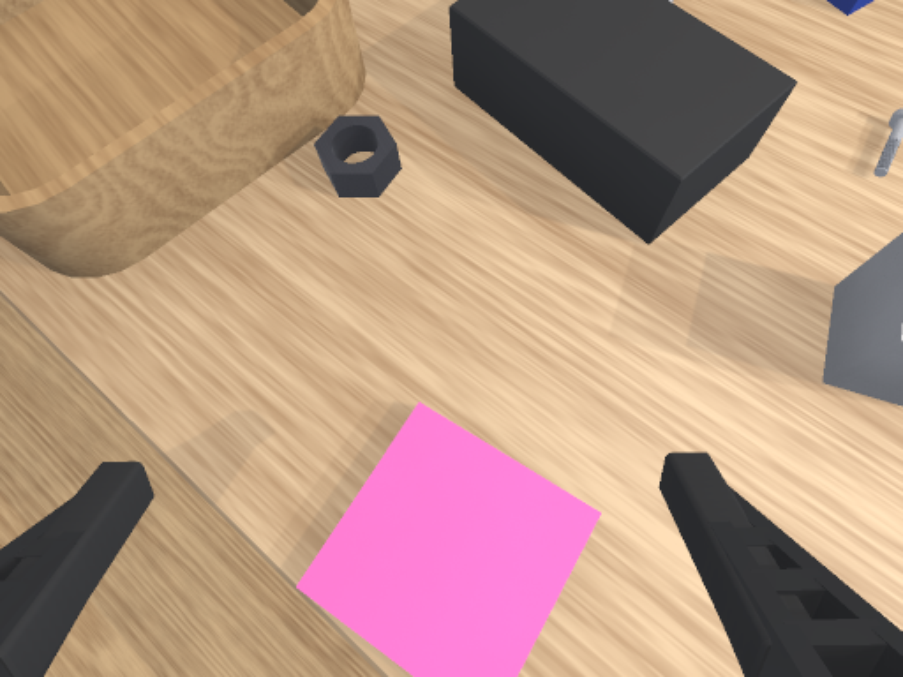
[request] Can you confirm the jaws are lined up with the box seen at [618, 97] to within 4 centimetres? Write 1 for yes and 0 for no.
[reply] 0
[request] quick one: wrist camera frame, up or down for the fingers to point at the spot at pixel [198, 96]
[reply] up
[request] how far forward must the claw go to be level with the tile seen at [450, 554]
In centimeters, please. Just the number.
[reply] 4.9
